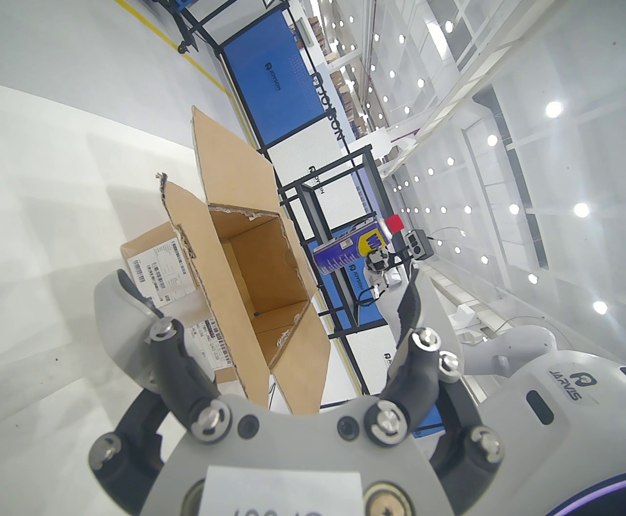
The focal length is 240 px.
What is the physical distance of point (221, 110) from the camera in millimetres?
2585

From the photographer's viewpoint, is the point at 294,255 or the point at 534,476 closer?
the point at 534,476

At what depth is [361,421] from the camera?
0.06 metres

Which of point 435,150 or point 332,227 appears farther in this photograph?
point 435,150

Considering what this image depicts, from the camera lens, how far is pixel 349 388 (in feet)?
10.91

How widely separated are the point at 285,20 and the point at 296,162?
178.0 centimetres

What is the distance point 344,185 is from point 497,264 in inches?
164.41

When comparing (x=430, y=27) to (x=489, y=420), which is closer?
(x=489, y=420)

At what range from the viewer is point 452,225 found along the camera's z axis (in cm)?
562.1

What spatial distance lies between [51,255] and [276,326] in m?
0.35

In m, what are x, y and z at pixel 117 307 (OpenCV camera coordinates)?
(-0.062, 0.015, 0.077)

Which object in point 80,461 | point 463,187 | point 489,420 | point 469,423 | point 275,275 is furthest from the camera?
point 463,187

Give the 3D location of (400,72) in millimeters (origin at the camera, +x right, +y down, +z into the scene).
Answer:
(2124, -4001, 4697)

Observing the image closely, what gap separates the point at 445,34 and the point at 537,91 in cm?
174.8

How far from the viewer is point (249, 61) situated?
9.912ft

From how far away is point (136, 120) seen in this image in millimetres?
1357

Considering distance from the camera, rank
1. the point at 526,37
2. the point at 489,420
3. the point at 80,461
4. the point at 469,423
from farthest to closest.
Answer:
the point at 526,37 > the point at 489,420 > the point at 80,461 > the point at 469,423

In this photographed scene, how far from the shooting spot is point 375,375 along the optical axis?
361.2cm

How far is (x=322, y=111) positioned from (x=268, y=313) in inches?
125.66

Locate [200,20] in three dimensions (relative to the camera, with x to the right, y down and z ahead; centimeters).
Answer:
(-112.8, -277.3, 247.2)

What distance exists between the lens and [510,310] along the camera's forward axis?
4.67 m

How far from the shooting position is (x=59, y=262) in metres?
0.26

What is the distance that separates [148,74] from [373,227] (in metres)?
2.12
